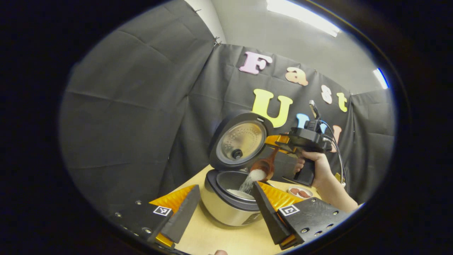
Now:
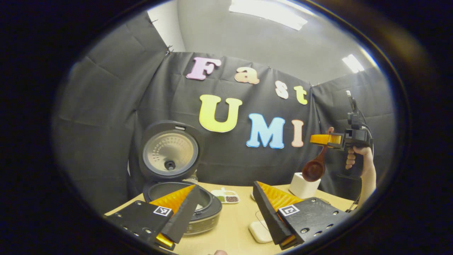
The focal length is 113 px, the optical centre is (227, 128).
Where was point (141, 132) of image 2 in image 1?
[192, 117]
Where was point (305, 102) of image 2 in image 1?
[345, 109]
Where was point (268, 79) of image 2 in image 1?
[315, 82]
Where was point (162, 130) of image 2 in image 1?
[245, 120]
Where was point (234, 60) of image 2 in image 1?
[284, 59]
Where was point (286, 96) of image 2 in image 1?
[330, 101]
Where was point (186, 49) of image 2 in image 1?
[227, 42]
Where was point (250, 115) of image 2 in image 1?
[298, 115]
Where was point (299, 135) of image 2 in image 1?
[336, 141]
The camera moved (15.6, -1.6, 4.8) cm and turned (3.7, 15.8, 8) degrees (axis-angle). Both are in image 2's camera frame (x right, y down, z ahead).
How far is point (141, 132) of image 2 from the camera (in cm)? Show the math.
In image 1: (192, 117)
Lens distortion: too large to triangulate
Estimated depth ≈ 68.4 cm
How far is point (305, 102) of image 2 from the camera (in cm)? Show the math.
In image 1: (345, 109)
Lens distortion: too large to triangulate
Estimated depth ≈ 105.8 cm
